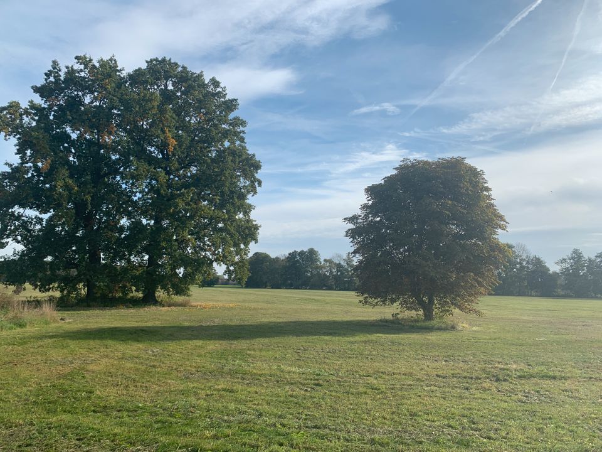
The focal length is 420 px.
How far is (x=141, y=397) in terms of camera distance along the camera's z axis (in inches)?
299

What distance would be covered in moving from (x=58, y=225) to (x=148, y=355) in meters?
22.0

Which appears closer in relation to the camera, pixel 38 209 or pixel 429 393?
pixel 429 393

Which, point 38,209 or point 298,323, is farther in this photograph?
point 38,209

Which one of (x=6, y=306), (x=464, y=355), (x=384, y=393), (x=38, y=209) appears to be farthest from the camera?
(x=38, y=209)

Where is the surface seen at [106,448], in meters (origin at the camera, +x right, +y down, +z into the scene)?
(-2.47, 2.83, 5.35)

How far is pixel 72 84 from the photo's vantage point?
99.2ft

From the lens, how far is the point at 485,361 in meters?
12.1

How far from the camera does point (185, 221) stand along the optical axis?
31.5m

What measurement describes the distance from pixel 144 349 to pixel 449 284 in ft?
52.6

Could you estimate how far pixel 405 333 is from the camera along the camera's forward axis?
19656mm

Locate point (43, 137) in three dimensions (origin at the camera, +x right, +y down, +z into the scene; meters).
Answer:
(-17.24, -5.90, 28.09)

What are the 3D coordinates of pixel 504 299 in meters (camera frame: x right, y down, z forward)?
(37.17, 13.46, 76.62)

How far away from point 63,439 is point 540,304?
7021cm

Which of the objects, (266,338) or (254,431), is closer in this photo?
(254,431)

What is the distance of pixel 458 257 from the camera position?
22.1 meters

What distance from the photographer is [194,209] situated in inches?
1265

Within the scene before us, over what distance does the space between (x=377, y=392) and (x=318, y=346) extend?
20.1 ft

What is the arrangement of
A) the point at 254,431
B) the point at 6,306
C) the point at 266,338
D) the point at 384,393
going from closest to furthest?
the point at 254,431 < the point at 384,393 < the point at 266,338 < the point at 6,306

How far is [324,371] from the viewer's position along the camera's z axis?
10.3 meters

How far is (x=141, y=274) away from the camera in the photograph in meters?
31.6

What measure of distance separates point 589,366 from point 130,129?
31.1 meters

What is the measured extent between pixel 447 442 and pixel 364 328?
599 inches
